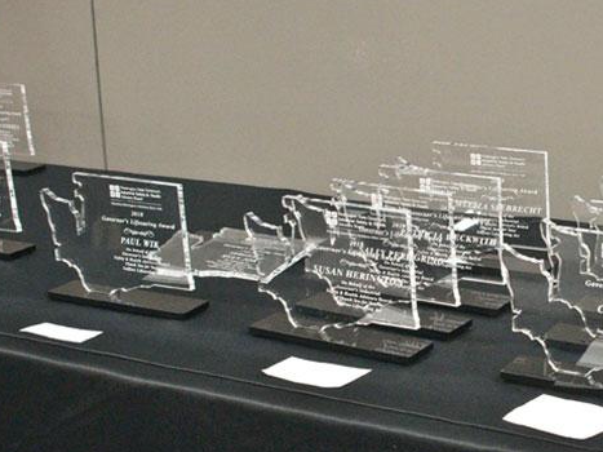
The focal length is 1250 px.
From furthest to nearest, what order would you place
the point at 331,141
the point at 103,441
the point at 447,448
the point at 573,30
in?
the point at 331,141
the point at 573,30
the point at 103,441
the point at 447,448

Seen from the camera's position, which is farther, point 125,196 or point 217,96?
point 217,96

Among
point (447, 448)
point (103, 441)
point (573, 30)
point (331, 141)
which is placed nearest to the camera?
point (447, 448)

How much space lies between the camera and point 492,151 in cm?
276

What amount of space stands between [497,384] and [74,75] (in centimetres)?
332

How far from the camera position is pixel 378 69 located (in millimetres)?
4082

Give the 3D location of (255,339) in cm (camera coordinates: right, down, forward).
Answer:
(-8, 19, 214)

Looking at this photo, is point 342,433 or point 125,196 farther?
point 125,196

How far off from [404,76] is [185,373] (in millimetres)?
2232

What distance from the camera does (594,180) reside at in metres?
3.77

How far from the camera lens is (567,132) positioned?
3761 millimetres

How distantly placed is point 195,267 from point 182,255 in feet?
0.63

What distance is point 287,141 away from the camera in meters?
4.40

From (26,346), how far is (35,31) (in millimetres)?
2944

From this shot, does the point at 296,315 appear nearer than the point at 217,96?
Yes

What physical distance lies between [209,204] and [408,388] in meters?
1.43

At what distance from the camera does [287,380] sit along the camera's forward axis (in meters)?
1.92

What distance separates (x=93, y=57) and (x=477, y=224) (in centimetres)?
278

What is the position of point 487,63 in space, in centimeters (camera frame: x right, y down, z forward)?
(58, -51, 384)

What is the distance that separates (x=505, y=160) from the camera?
2.55m

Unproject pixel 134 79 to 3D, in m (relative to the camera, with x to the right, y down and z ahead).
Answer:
(-0.60, -0.54, 4.70)

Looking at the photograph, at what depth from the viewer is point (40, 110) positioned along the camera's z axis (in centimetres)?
512

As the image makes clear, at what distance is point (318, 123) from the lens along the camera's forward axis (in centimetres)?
429
